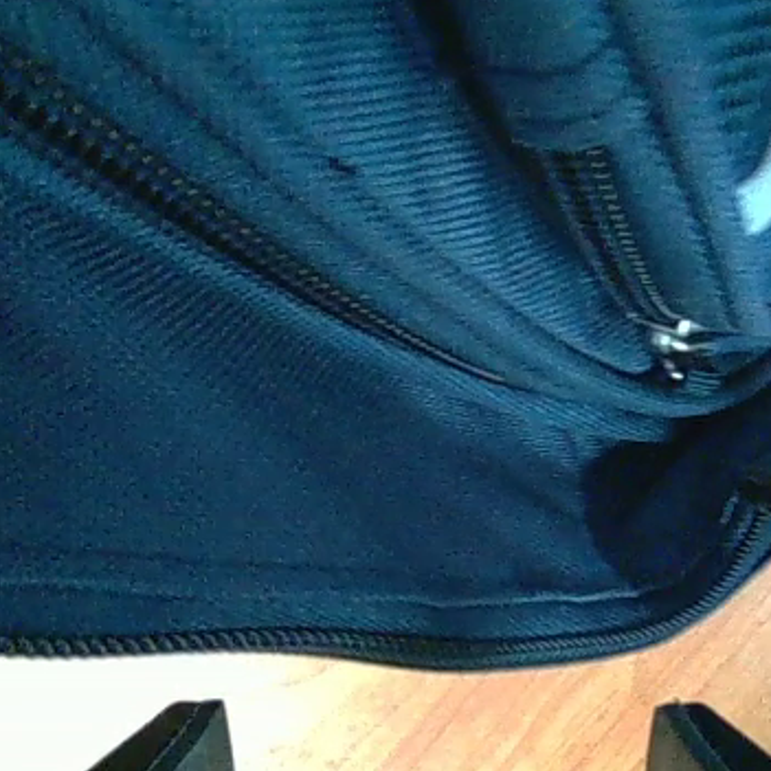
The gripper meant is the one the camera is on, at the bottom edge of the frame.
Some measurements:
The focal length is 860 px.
Does the end effector need a leftward or rightward shift to align with the bag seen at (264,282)?
left

How far does the hand have to reach forward to get level with the bag? Give it in cm. Just the number.
2.2

